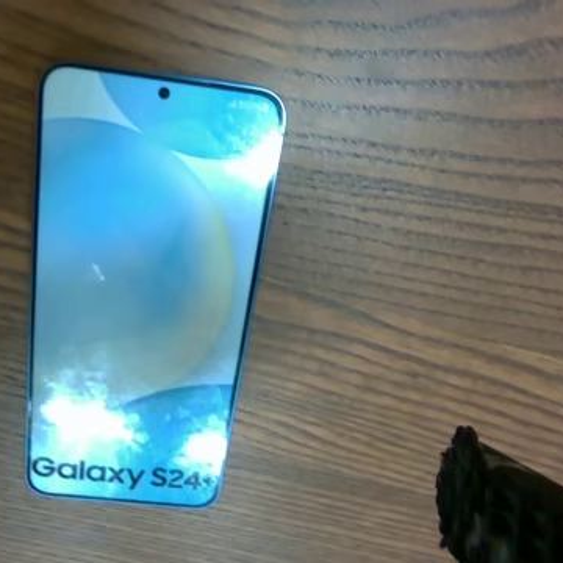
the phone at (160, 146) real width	7.2 cm
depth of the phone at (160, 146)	15.6 cm
